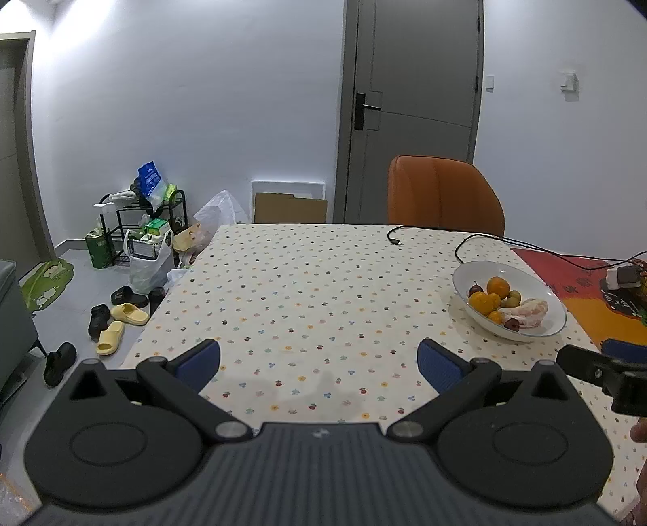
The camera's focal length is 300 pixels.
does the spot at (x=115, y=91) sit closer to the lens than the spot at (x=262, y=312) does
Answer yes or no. No
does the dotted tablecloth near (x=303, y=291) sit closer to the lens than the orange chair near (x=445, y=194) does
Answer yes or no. Yes
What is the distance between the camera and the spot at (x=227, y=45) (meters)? About 1.37 meters
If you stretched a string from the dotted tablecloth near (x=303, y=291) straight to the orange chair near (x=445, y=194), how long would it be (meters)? About 0.64 meters
